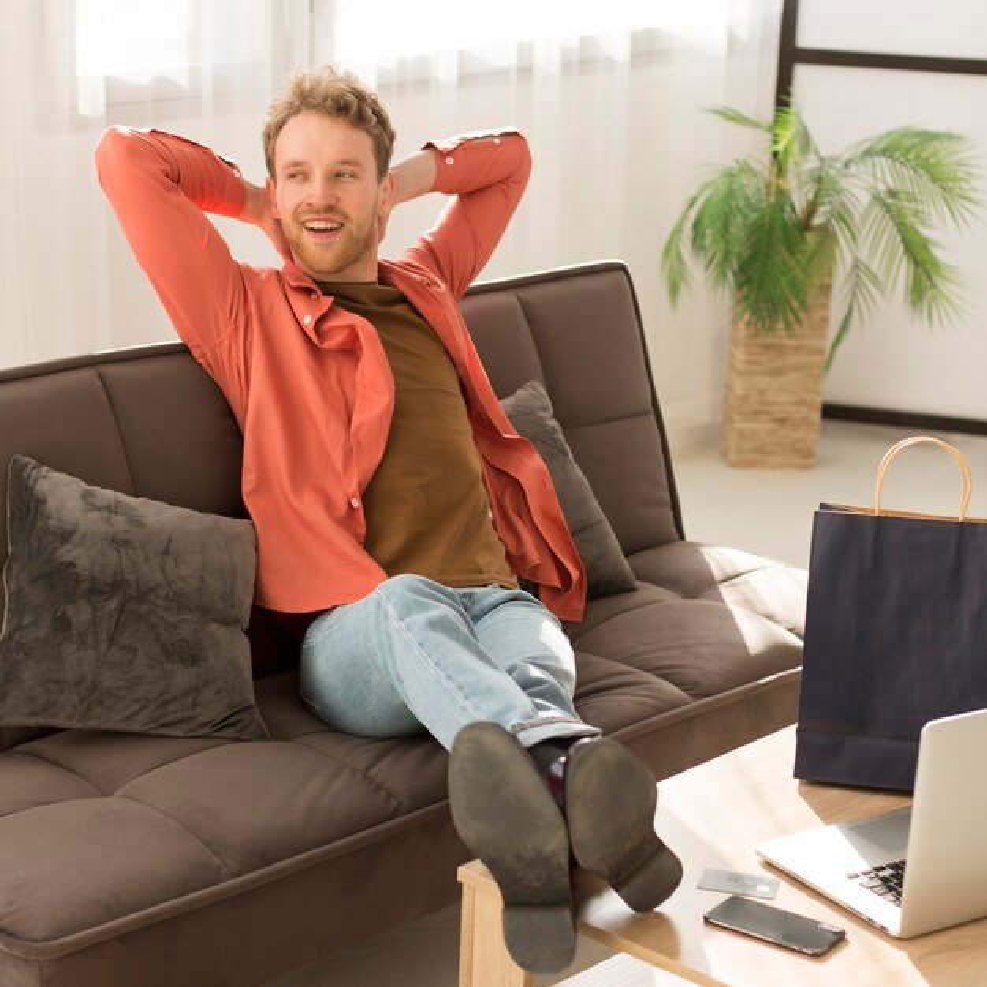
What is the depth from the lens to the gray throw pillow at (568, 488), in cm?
429.7
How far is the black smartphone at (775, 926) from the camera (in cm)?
303.8
